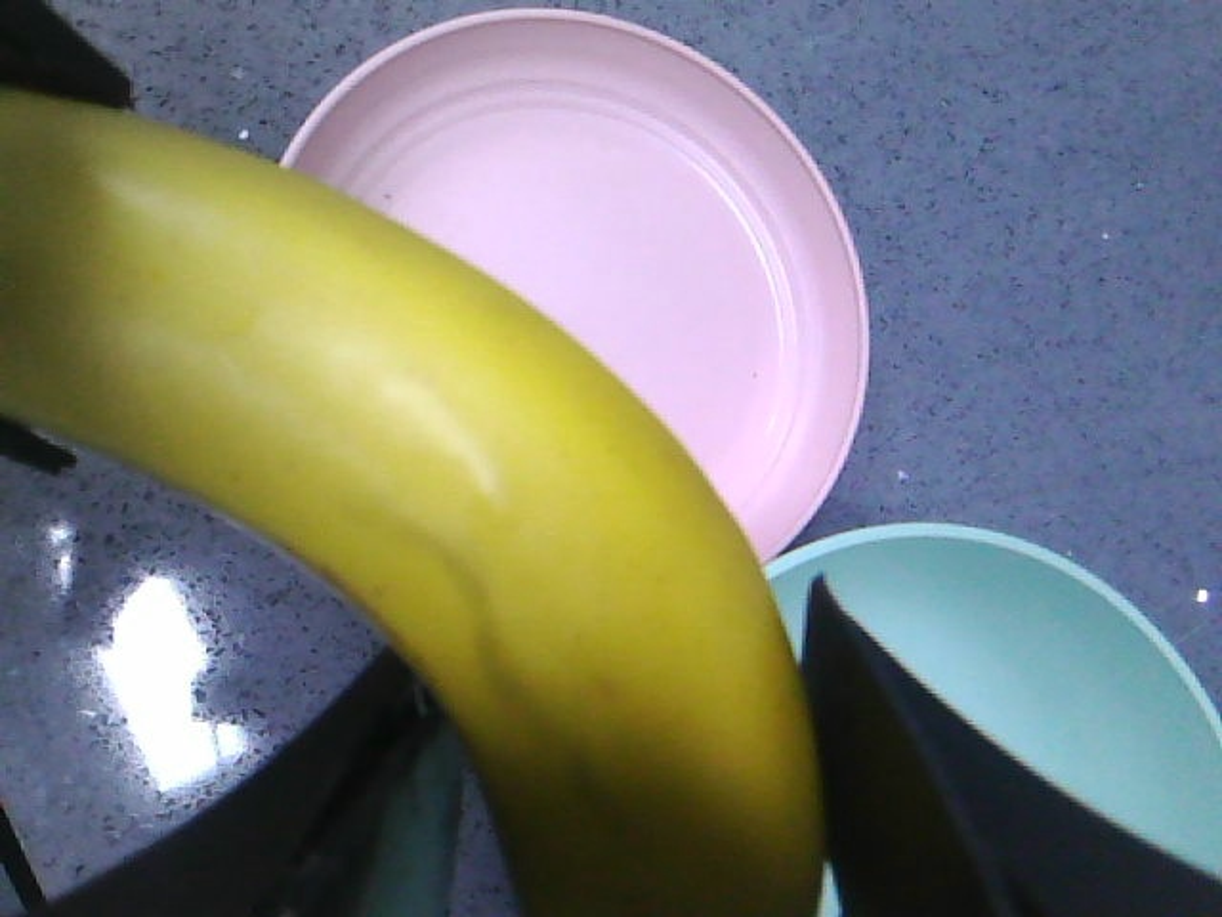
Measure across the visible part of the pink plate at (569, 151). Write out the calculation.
True size ≈ 18.6 cm
Edge pixels: (409, 37), (860, 409)
Apparent size = √((860 - 409)² + (409 - 37)²) = 585 px
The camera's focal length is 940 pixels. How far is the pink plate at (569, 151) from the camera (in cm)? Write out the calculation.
Distance from the camera = focal length × true size / apparent size = 940 × 18.6 / 585 = 29.9 cm
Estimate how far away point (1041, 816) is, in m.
0.07
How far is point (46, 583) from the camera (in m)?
0.26
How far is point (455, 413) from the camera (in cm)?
8.8
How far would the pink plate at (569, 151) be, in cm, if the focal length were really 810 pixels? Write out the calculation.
Distance from the camera = focal length × true size / apparent size = 810 × 18.6 / 585 = 25.8 cm
